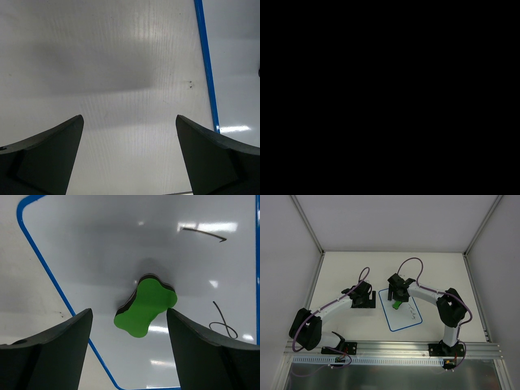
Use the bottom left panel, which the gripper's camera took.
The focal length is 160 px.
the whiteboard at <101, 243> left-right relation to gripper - Left.
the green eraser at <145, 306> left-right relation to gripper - Right.
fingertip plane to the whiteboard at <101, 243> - 57 millimeters.
